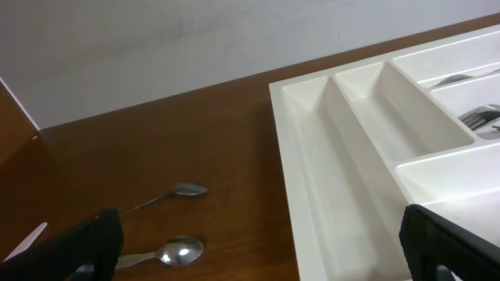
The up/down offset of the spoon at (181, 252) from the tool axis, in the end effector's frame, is 0.17 m down.
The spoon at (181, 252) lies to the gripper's left.
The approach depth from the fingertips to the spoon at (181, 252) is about 0.13 m.
